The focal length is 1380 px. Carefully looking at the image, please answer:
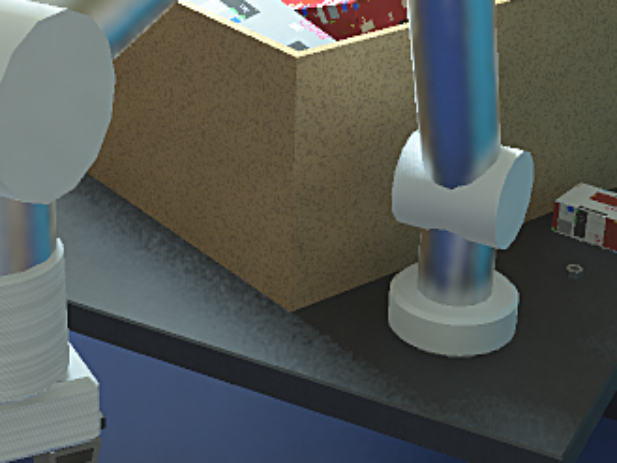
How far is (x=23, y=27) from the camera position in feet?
1.619

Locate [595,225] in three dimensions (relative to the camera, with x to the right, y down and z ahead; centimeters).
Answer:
(24.9, -0.5, 123.3)

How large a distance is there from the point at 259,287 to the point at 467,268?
186 millimetres

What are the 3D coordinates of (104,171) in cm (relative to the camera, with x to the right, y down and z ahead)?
(-19.6, -5.8, 131.4)

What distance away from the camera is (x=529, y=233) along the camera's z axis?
125.8 centimetres

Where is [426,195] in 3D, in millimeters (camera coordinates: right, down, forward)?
(87, -27, 1032)

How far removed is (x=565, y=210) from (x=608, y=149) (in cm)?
10.5

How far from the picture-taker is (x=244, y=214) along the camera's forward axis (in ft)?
3.730

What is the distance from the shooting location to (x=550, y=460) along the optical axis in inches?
38.30

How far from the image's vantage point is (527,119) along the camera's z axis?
4.008ft

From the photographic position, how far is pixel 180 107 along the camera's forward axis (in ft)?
3.838

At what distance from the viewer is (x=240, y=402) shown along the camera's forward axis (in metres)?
2.328

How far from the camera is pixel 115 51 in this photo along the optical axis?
567 millimetres

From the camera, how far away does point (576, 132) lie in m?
1.273
